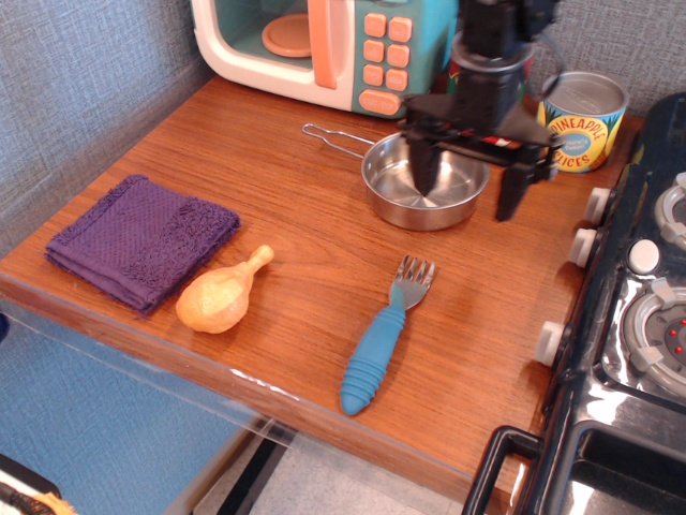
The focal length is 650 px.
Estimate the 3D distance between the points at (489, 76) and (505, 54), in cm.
1.5
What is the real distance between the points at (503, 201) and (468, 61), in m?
0.095
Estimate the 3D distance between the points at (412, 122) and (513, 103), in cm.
6.3
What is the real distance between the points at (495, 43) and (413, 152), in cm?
9.4
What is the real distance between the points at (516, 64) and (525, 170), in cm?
6.2
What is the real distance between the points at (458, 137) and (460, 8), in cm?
8.1
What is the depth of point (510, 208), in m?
0.405
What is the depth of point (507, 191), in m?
0.396
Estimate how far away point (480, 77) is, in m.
0.358
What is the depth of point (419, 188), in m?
0.433
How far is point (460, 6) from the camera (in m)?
0.352
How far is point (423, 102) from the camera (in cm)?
40.1
